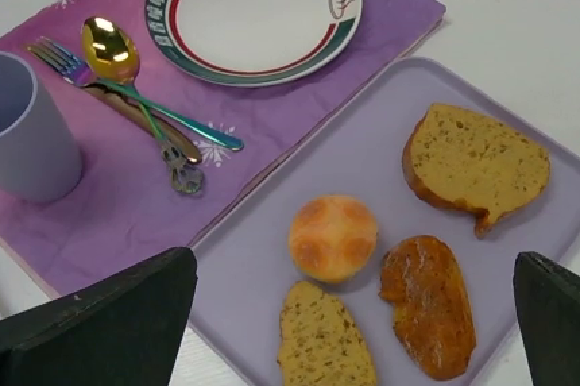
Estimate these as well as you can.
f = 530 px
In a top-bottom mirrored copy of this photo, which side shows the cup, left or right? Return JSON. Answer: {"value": "left"}
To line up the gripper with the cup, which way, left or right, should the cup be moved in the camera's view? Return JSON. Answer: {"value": "right"}
